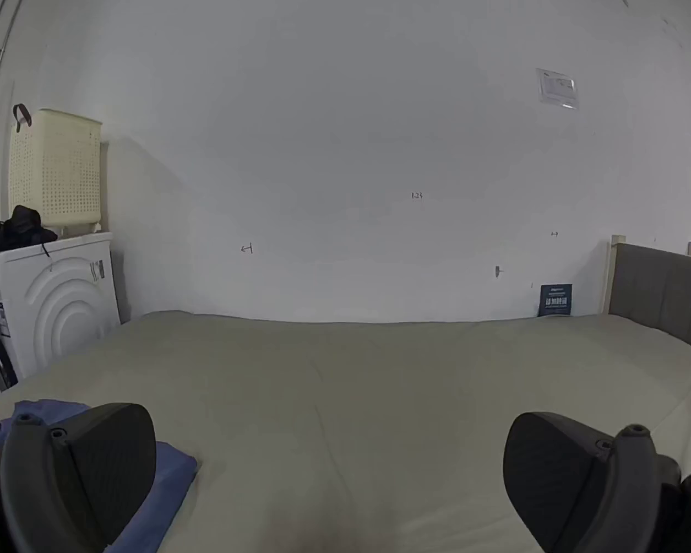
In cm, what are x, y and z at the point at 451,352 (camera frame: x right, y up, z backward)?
(30.9, -22.2, -86.0)

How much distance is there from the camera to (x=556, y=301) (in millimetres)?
1162

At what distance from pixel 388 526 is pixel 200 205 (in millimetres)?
1193

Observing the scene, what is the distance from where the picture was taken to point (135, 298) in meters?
1.218

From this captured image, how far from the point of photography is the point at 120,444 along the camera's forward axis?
0.205 feet

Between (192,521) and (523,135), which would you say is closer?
(192,521)

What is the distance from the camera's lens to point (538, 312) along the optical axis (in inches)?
46.47

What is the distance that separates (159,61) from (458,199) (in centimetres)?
141.5

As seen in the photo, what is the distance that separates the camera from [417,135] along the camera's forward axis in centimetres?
106.1

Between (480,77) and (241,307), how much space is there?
4.385 ft

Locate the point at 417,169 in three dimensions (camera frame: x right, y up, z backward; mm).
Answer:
(266, 390, -1087)

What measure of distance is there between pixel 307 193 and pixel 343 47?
1.982ft

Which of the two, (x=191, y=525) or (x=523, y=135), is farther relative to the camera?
(x=523, y=135)

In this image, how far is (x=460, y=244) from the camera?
1136 millimetres

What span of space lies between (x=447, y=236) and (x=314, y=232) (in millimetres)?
502

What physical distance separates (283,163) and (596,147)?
1.374m

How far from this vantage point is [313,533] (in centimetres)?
31.2

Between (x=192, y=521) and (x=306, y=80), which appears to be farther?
(x=306, y=80)

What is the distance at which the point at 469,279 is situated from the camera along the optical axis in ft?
3.805

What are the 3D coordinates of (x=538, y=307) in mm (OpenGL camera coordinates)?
(827, -138, -1176)

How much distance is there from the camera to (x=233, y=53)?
1001 millimetres
